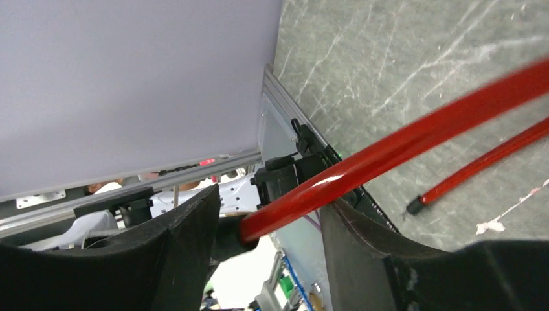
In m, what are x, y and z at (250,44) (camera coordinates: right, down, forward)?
(-0.065, -0.243, 0.622)

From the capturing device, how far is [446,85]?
0.303 m

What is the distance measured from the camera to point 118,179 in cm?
77.6

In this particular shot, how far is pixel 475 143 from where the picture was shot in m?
0.291

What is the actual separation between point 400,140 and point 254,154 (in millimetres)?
798

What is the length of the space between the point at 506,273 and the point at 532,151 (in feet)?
0.971

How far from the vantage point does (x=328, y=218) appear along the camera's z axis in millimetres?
121

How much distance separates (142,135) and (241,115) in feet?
0.837

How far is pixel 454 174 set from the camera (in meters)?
0.319

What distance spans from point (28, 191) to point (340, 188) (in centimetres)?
87.5

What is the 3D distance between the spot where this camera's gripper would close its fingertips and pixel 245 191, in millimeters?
329

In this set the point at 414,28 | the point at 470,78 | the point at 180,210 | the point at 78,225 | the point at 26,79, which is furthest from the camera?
the point at 26,79

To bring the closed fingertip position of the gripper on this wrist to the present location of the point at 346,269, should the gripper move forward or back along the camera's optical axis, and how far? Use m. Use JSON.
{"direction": "back", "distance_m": 0.059}

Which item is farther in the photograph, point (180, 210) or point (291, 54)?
point (291, 54)

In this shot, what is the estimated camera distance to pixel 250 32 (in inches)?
23.66

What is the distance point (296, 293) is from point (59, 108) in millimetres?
786

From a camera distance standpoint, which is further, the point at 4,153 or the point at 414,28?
the point at 4,153

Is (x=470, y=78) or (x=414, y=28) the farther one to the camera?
(x=414, y=28)

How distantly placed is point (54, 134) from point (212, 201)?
65.6 centimetres

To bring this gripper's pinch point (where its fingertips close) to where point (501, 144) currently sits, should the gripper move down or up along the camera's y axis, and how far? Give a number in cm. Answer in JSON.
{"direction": "up", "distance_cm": 2.8}

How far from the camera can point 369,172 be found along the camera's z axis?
107mm

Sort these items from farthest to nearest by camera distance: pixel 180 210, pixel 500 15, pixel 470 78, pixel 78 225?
pixel 78 225 → pixel 470 78 → pixel 500 15 → pixel 180 210

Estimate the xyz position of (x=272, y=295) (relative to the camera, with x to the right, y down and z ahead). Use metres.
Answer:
(-0.026, 0.542, 1.072)

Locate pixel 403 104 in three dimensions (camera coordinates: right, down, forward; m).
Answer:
(0.159, -0.064, 0.361)

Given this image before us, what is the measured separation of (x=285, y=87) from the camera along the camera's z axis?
633 mm

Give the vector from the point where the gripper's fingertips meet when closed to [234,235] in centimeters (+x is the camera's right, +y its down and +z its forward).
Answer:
(-1.8, 2.3, -0.6)

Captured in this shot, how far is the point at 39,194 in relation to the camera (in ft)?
2.348
